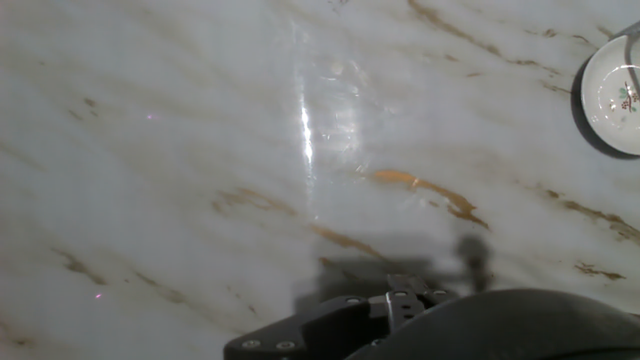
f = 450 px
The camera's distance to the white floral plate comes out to 394 millimetres.
